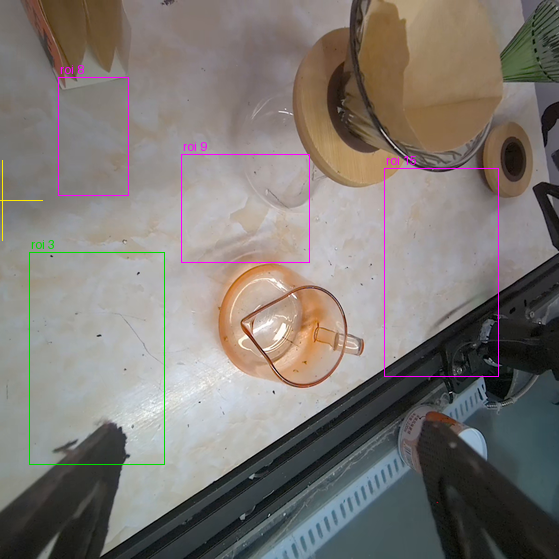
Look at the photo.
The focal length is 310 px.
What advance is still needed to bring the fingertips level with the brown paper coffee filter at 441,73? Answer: 16.1 cm
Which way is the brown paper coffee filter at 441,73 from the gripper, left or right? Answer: right
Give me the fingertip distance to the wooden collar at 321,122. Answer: 18.1 cm
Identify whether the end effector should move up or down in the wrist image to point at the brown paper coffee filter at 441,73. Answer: up
